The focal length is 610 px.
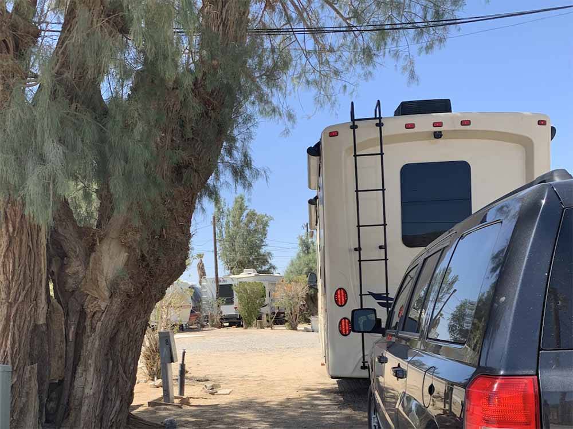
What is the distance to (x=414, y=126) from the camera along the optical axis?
6.43 metres

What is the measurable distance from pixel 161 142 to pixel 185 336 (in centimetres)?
1988

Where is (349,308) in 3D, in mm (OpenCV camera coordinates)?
(663, 996, 6449)

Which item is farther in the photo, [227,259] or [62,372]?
[227,259]

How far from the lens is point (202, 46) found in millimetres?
5750

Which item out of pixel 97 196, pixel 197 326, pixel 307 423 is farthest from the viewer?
pixel 197 326

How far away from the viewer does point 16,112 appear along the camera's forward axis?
4699mm

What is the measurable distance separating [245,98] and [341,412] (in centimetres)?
413

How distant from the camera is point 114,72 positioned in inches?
201

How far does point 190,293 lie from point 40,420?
34.7 feet

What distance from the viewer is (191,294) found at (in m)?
16.8

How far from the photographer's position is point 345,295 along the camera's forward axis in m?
6.47

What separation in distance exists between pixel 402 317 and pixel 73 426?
12.7 feet

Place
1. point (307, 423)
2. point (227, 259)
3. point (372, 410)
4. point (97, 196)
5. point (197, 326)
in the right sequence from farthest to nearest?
point (227, 259) > point (197, 326) > point (307, 423) > point (97, 196) > point (372, 410)

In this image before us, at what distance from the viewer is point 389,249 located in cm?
652

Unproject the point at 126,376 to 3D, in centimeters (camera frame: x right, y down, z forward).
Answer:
(-169, 172, 645)

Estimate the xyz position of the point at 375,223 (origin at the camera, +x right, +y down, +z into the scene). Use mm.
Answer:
(944, 95, 6504)

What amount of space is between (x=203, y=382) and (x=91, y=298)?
17.1 feet

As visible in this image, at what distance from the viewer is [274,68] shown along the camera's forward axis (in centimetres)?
742

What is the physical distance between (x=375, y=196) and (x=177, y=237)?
6.97ft

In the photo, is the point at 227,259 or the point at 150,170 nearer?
the point at 150,170

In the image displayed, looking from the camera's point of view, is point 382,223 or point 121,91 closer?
point 121,91

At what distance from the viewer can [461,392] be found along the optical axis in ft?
6.09
